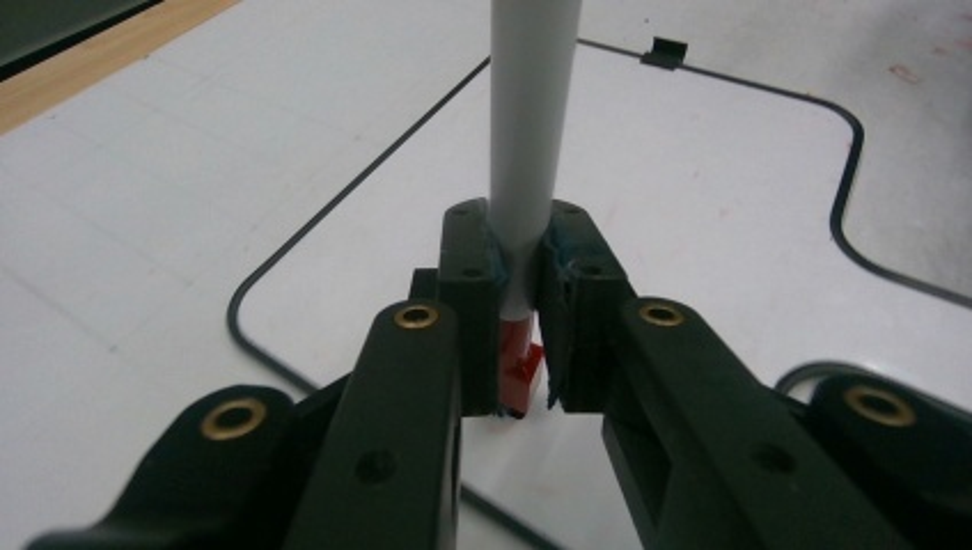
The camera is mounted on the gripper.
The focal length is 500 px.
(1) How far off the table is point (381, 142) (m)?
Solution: Its height is 0.000 m.
